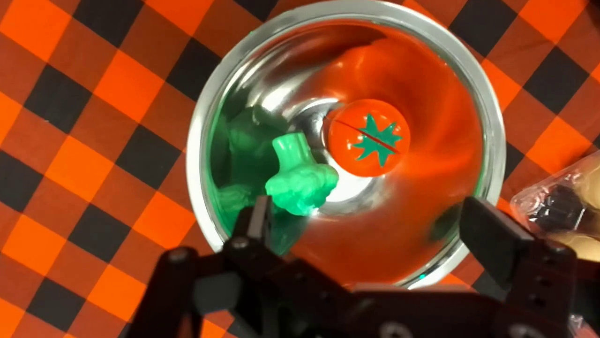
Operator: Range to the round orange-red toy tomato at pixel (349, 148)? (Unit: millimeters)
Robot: 237mm.
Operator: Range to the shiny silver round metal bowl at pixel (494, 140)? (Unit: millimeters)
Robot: 201mm.
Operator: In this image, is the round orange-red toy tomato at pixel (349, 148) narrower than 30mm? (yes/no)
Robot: No.
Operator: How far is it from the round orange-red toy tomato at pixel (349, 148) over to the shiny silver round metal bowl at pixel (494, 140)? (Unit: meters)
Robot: 0.087m.
